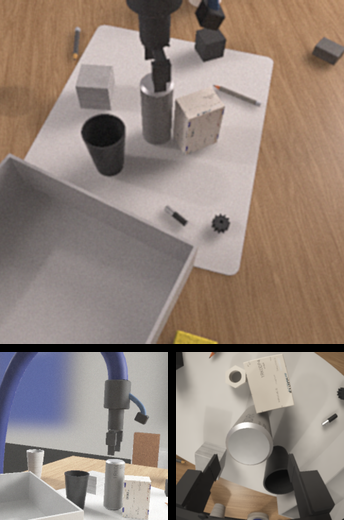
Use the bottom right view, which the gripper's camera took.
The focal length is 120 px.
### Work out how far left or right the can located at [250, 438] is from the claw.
0.3 cm to the left

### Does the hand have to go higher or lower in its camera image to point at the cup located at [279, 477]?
down

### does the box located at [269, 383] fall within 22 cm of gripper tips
yes

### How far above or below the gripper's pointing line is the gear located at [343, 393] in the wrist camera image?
6.7 cm up

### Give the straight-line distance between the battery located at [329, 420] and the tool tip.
21.6 cm

